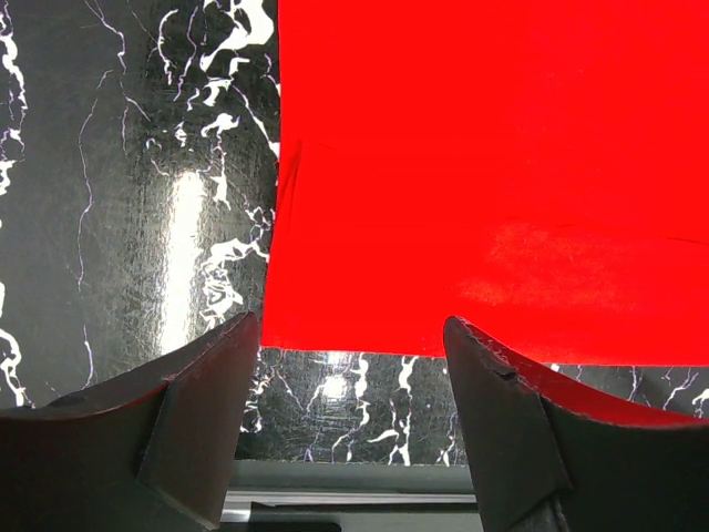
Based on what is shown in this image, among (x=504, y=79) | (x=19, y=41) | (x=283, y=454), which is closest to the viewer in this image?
(x=19, y=41)

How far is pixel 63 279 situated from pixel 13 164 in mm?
70

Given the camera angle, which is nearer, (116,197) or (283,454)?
(116,197)

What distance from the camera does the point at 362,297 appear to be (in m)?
0.294

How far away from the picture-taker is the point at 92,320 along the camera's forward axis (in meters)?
0.269

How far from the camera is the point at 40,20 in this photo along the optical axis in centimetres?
23.1

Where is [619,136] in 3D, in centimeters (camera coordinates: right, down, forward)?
(18.8, -9.5, 30.5)

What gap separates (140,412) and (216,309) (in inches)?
8.71

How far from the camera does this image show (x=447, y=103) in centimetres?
27.8

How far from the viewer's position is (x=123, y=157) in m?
0.252

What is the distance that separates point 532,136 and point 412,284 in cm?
12.9

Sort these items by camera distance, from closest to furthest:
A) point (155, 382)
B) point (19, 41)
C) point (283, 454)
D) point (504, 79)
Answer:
point (155, 382), point (19, 41), point (504, 79), point (283, 454)

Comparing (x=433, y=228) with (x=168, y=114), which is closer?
(x=168, y=114)

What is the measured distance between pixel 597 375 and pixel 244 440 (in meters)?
0.284

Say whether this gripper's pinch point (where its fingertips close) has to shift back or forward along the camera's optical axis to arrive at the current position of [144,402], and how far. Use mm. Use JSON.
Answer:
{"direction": "back", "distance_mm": 78}

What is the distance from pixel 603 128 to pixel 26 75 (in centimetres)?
36.1

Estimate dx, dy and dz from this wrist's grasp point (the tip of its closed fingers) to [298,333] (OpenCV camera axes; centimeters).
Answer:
(-3.7, 2.3, 14.1)

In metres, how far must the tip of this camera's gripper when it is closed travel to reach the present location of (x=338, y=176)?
0.148

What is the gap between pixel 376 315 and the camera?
0.981 ft

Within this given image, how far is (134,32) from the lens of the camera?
0.787ft

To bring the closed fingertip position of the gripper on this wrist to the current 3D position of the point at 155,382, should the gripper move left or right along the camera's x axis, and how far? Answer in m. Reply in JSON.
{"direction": "left", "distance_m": 0.037}

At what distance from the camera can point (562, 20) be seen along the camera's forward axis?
0.279 m

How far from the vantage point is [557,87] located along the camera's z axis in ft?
0.946

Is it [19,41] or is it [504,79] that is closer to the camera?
[19,41]

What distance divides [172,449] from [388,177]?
0.227 meters

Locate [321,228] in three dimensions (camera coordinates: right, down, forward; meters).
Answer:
(-0.022, -0.027, 0.279)

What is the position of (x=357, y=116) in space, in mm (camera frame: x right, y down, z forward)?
(1, -96, 269)
